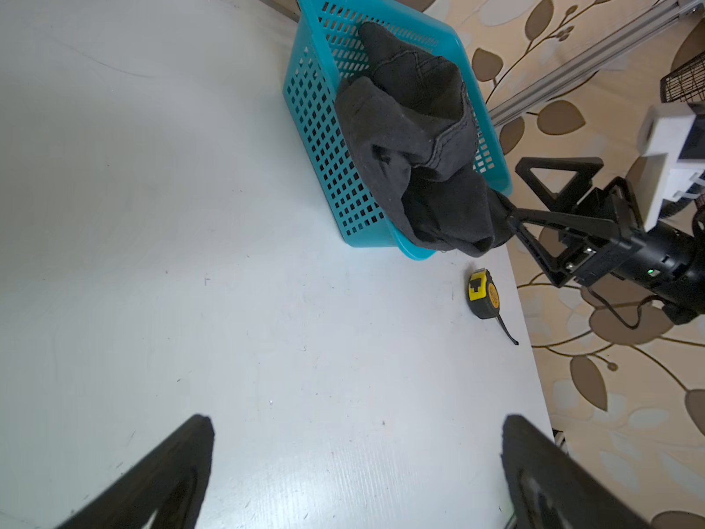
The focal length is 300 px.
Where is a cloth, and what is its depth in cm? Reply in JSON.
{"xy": [404, 111], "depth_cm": 24.7}
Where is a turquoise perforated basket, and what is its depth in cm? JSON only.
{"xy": [328, 52], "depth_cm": 26.9}
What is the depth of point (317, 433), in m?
0.280
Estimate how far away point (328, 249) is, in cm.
33.7
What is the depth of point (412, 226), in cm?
30.1
